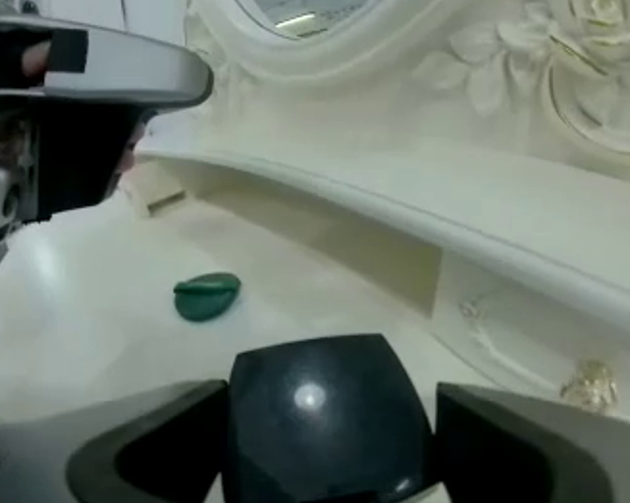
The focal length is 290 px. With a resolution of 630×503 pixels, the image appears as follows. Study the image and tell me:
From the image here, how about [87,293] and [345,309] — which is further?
[87,293]

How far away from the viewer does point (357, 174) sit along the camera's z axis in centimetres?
17.3

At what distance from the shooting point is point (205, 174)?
40.6 centimetres

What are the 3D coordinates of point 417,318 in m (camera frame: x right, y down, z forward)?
(0.067, 0.045, 0.183)

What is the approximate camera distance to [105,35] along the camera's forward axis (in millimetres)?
87

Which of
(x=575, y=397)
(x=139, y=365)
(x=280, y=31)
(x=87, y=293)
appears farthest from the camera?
(x=280, y=31)

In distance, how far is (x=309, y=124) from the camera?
31.3 centimetres

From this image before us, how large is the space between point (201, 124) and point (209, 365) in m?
0.456

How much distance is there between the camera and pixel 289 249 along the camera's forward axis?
0.273 meters

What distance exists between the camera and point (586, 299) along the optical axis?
0.223ft

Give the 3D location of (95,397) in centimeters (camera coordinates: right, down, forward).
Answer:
(-14.6, 9.8, 15.7)

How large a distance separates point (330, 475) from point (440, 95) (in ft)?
0.791

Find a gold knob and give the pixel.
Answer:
(592, 388)

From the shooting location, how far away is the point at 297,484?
7.7cm

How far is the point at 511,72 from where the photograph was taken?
14.9cm

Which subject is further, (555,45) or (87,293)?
(87,293)

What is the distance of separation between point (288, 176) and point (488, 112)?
0.151 meters

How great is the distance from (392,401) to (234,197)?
361 millimetres
